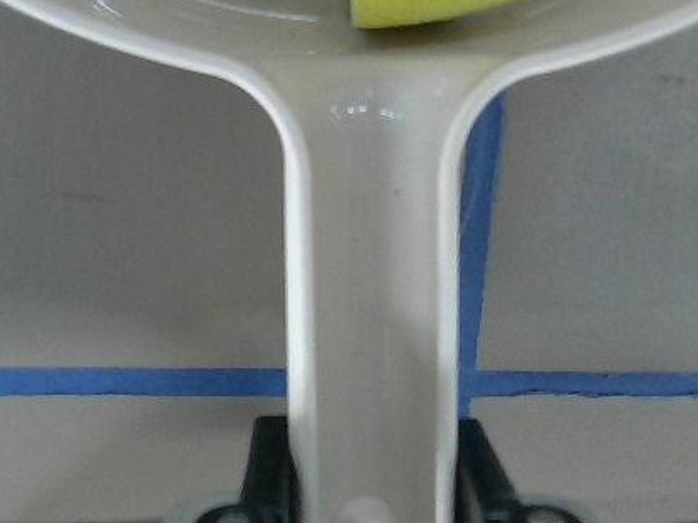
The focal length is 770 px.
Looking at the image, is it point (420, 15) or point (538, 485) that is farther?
point (538, 485)

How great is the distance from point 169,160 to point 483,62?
0.356ft

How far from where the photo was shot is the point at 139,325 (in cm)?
22.6

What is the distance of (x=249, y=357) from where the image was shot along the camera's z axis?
232mm

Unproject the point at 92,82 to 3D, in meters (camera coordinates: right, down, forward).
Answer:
(-0.070, -0.049, 0.210)

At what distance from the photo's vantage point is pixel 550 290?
237mm

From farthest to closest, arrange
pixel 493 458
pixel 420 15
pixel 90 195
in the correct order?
pixel 90 195, pixel 420 15, pixel 493 458

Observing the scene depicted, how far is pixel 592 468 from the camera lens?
251 millimetres

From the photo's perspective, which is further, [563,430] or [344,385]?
[563,430]

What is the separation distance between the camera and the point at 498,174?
227 millimetres

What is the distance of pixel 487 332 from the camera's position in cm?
23.8

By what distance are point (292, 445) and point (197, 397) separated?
0.100 metres

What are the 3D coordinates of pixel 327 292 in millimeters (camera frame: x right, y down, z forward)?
(-4, 6, 139)

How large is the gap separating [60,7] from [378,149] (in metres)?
0.062

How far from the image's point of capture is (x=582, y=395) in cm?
24.5

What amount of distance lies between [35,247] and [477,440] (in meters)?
0.143

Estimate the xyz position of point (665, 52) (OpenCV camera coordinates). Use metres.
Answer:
(0.089, -0.059, 0.226)

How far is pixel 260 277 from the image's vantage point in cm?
22.7

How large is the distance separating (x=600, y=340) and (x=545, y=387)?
2.2cm

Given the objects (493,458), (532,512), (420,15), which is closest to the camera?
(532,512)

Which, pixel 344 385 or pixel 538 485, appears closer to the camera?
pixel 344 385

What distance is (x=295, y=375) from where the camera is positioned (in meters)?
0.140

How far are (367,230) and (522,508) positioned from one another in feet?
0.177
